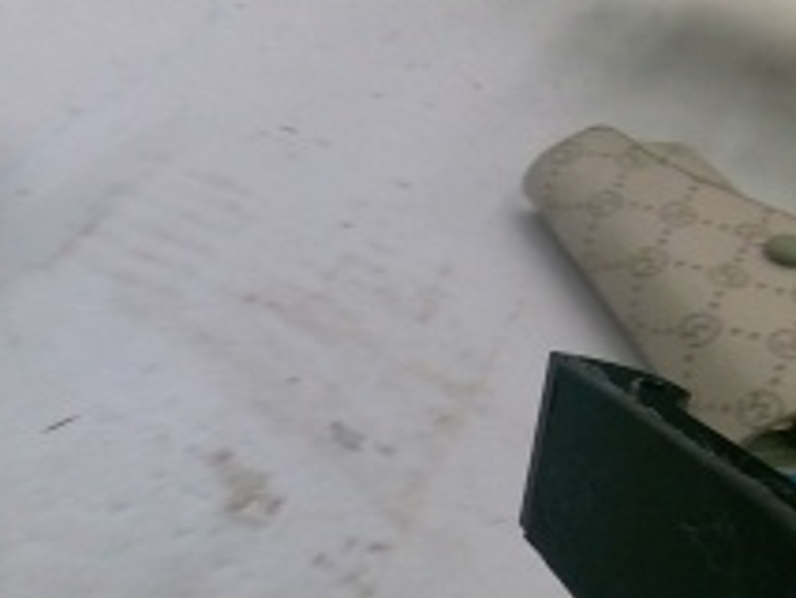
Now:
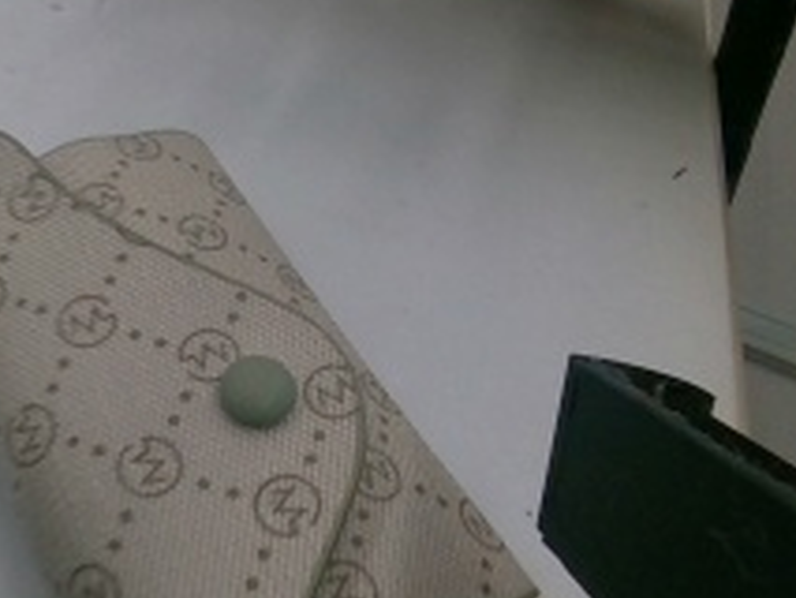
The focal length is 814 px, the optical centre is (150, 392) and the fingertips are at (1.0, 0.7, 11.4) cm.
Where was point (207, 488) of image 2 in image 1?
[764, 287]
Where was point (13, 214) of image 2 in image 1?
[620, 165]
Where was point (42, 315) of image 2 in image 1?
[649, 210]
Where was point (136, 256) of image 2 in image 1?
[702, 188]
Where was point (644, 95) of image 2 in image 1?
out of view
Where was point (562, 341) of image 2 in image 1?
out of view
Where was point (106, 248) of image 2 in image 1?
[683, 183]
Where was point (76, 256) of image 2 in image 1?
[665, 186]
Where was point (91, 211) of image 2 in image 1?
[671, 165]
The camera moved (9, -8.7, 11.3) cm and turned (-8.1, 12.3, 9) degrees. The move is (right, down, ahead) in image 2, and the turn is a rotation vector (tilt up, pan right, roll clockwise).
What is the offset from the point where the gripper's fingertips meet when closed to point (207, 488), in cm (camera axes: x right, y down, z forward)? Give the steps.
Match in image 1: (764, 287)
Lens distortion: small
Without the rotation = (764, 287) rotated by (8.1, -12.3, -9) degrees = (511, 113)
Disparity in y = 113 − 488 = -375 px
Pixels from centre = 113 − 392 = -279 px
Depth = (focal length × move down − pixels from centre × move ahead) ÷ disparity = (814 × (-8.7) − (-279) × 11.3) ÷ (-375) = (-7081.8 − (-3152.7)) ÷ (-375) = -3929.1 ÷ (-375) = 10.5 cm
Right of the camera = (x − centre x) × depth ÷ focal length = (207 − 150) × 10.5 ÷ 814 = 0.7 cm
Down from the camera = (y − centre y) × depth ÷ focal length = (488 − 392) × 10.5 ÷ 814 = 1.2 cm
Offset = (right, down, depth) − fingertips = (0.7, 1.2, 10.5) − (1.0, 0.7, 11.4) = (-0.3, 0.5, -0.9) cm
Between the fingers? yes
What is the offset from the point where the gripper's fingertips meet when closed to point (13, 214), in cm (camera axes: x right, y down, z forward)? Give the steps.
Match in image 1: (620, 165)
Lens distortion: small
Without the rotation = (620, 165) rotated by (8.1, -12.3, -9) degrees = (382, 6)
Disparity in x = 382 − 13 = 369 px
Pixels from centre = 382 − 150 = 232 px
Depth = (focal length × move right − pixels from centre × move ahead) ÷ disparity = (814 × 9 − 232 × 11.3) ÷ 369 = (7326 − 2621.6) ÷ 369 = 4704.4 ÷ 369 = 12.7 cm
Right of the camera = (x − centre x) × depth ÷ focal length = (13 − 150) × 12.7 ÷ 814 = -2.1 cm
Down from the camera = (y − centre y) × depth ÷ focal length = (214 − 392) × 12.7 ÷ 814 = -2.8 cm
Offset = (right, down, depth) − fingertips = (-2.1, -2.8, 12.7) − (1.0, 0.7, 11.4) = (-3.1, -3.5, 1.3) cm
Between the fingers? no
